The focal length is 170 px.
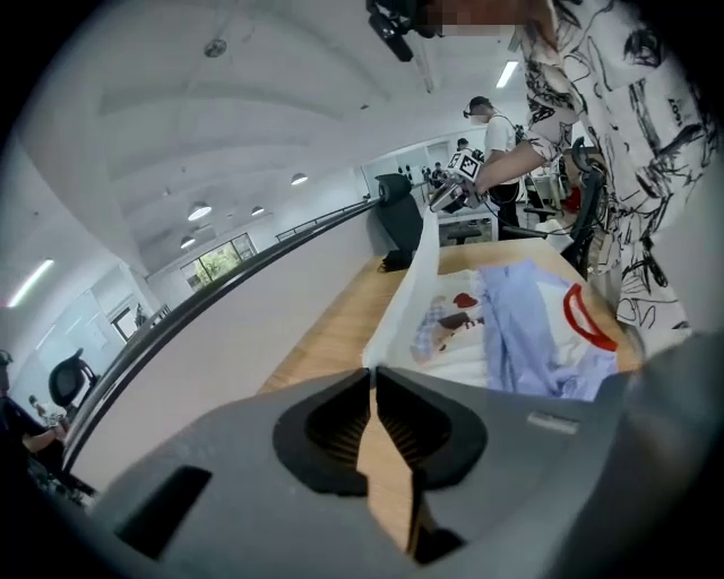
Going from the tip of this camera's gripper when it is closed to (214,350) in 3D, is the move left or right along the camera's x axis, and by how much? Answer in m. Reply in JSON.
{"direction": "left", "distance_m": 0.346}

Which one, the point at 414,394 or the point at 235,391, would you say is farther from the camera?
the point at 235,391

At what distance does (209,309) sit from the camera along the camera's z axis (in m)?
0.30

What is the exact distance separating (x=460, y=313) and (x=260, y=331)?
504 millimetres

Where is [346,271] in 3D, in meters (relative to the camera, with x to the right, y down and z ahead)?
(-0.093, -0.062, 0.756)

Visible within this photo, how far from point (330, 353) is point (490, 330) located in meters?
0.39

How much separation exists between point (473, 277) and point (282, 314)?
569 mm

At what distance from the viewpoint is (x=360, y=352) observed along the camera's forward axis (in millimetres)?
402

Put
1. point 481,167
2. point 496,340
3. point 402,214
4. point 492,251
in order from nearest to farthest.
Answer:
point 496,340, point 481,167, point 492,251, point 402,214

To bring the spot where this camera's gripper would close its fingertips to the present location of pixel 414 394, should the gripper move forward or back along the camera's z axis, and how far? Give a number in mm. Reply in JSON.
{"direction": "back", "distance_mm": 37}

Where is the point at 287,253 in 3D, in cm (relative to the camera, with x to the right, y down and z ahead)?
(-24.9, -10.0, 50.1)

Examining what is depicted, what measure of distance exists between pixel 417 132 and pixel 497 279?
18.657ft

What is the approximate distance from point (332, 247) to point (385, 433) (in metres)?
0.64

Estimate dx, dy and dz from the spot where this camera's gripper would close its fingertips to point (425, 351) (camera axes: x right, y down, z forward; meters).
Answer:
(0.113, 0.082, 0.221)

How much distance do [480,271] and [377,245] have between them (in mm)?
679

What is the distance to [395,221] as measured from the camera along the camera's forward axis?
3.294ft

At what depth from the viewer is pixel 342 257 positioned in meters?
0.74

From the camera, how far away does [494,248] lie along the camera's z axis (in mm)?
572

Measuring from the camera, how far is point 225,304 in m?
0.33

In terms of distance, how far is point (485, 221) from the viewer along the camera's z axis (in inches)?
45.71

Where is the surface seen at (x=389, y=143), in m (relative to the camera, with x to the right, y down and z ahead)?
(0.660, -4.284, 4.210)

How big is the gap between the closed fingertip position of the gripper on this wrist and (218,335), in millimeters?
397

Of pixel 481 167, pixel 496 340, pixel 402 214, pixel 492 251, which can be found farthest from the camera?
pixel 402 214

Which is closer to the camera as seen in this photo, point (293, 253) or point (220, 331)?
point (220, 331)

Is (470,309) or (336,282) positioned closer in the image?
(470,309)

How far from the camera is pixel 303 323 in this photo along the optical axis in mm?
521

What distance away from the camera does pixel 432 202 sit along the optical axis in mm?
435
